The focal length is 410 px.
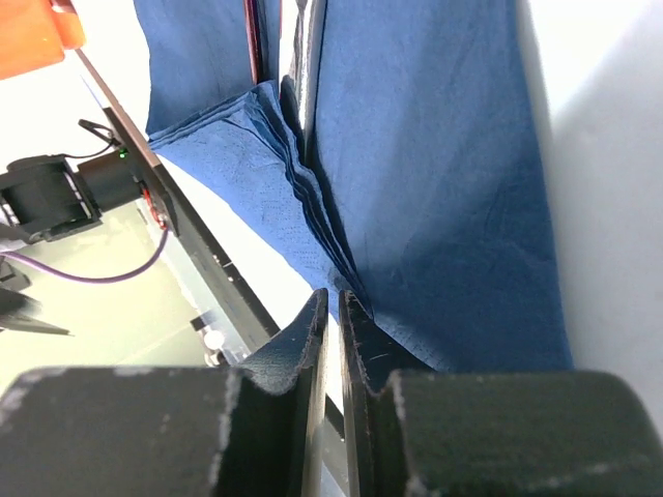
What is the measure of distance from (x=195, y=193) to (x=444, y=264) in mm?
280

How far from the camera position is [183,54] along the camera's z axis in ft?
0.569

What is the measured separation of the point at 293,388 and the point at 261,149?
9.8 cm

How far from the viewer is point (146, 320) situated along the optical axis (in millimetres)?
1571

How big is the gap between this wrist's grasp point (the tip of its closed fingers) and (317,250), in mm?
18

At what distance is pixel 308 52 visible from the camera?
0.101m

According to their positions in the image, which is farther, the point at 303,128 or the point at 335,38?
the point at 303,128

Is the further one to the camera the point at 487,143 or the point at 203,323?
the point at 203,323

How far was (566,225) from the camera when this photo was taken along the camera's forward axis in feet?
0.226

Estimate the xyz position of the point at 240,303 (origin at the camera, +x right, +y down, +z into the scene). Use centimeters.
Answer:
(-8.9, 4.9, 37.9)

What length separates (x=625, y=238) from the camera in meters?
0.062

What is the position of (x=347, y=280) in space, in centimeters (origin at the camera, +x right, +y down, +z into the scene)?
(0.4, 1.0, 14.3)

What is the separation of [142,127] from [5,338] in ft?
4.478

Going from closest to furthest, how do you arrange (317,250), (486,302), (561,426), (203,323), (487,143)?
(561,426) < (487,143) < (486,302) < (317,250) < (203,323)

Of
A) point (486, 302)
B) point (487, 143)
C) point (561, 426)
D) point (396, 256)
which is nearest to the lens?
point (561, 426)

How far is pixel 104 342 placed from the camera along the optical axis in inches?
59.40

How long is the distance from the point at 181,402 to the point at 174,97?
205 millimetres

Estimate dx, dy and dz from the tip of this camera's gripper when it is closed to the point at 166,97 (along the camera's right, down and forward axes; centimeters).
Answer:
(-8.7, -9.7, 6.0)

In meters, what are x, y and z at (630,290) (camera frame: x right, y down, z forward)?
(0.048, 0.006, 0.065)

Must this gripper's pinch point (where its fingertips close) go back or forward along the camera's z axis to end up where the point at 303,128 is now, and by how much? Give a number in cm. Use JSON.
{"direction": "back", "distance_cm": 2.9}

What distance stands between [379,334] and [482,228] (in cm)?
3.5

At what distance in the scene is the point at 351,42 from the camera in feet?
0.294

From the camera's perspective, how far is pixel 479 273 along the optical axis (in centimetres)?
9.0

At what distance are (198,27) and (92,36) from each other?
1.069ft

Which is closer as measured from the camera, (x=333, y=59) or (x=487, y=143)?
(x=487, y=143)

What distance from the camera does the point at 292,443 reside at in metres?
0.060

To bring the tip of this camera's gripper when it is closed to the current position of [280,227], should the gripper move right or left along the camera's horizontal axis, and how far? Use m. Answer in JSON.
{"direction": "left", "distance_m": 0.021}
